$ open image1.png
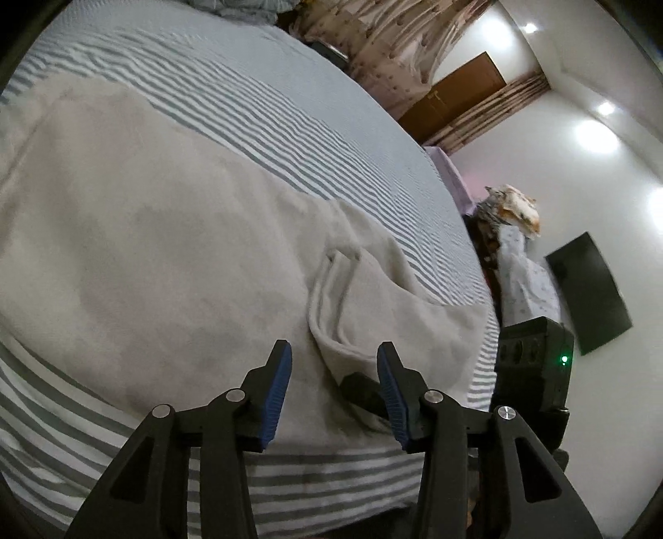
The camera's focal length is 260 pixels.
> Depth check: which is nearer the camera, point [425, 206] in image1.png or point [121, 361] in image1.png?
point [121, 361] in image1.png
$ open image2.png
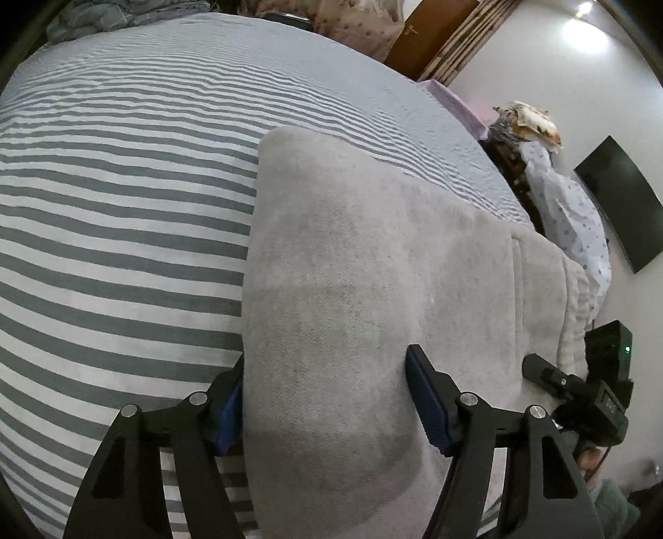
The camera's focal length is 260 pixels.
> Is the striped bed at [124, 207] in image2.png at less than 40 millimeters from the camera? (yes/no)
no
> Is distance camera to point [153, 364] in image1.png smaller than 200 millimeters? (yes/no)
yes
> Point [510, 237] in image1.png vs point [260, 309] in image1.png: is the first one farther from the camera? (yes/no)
yes
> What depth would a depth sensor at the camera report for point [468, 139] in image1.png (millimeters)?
2906
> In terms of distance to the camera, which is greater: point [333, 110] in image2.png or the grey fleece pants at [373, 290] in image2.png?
point [333, 110] in image2.png
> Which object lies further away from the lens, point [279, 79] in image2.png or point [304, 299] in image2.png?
point [279, 79] in image2.png
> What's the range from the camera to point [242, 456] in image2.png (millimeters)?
86
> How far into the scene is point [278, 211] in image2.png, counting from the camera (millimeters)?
111
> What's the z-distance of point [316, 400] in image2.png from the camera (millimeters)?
80
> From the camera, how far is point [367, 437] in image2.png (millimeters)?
78
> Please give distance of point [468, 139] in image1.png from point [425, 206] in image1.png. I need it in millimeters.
3389
